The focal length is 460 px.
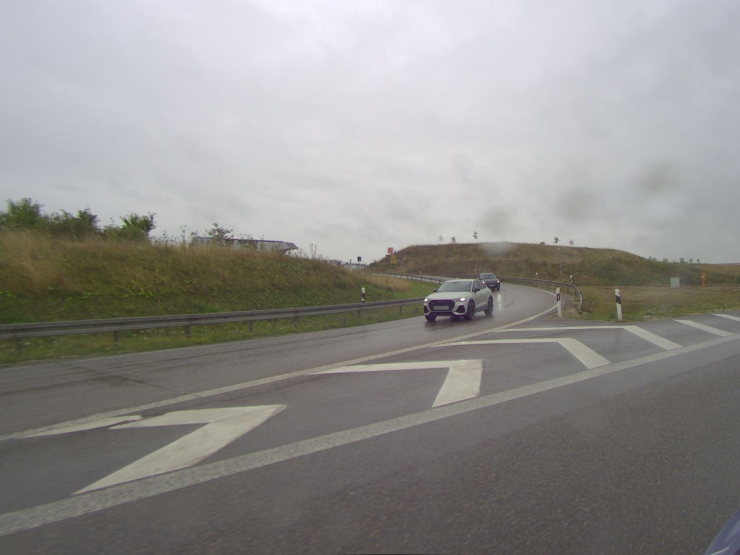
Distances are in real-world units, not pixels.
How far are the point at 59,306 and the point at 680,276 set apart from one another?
64.1m

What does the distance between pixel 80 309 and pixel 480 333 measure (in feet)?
40.4

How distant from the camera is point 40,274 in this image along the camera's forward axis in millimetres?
14862

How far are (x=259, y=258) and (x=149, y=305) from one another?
8151 millimetres

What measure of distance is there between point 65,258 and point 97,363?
962 centimetres

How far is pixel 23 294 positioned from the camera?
14.2m

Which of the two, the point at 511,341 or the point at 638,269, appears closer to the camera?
the point at 511,341

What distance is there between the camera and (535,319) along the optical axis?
14.8 metres

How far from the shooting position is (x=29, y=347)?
40.6 ft

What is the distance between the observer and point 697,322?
45.6 feet

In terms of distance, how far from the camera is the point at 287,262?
2543 centimetres

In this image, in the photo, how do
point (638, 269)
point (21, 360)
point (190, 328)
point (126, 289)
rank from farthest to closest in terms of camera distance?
point (638, 269)
point (126, 289)
point (190, 328)
point (21, 360)

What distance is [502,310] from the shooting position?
20525 millimetres

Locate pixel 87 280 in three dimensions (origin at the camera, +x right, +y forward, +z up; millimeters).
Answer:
(-9613, 16165, -81)

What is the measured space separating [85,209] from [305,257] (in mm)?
11665

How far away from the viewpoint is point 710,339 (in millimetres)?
10024

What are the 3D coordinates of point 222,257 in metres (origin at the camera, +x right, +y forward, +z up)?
(-6.93, 21.99, 0.93)

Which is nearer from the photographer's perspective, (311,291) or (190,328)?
(190,328)

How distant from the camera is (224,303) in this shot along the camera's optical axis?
1873 centimetres

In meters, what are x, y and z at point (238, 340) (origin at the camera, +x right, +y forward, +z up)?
(-3.56, 12.74, -1.64)

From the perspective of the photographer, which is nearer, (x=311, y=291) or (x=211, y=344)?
(x=211, y=344)

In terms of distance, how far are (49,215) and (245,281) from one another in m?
12.8

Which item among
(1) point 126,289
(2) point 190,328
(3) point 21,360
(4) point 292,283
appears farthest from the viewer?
(4) point 292,283
